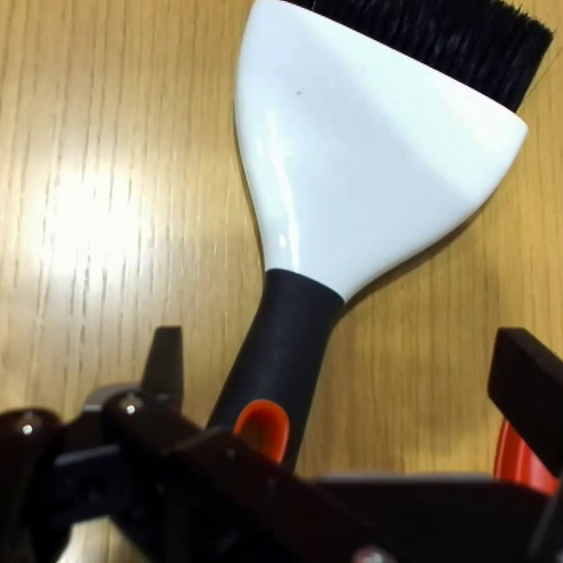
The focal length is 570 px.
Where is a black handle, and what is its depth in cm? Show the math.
Position in the image: (277, 364)
Edges: (240, 350), (317, 379)
Apparent span = √((317 - 240)² + (379 - 350)²) = 82 px
Real span ≈ 3.4 cm
Depth = focal length · real span / apparent span = 570 · 3.4 / 82 = 23.6 cm
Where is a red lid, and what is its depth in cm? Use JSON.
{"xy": [521, 467], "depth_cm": 25.6}
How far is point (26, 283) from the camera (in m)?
0.245
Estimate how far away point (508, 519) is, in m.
0.085
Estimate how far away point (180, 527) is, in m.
0.095
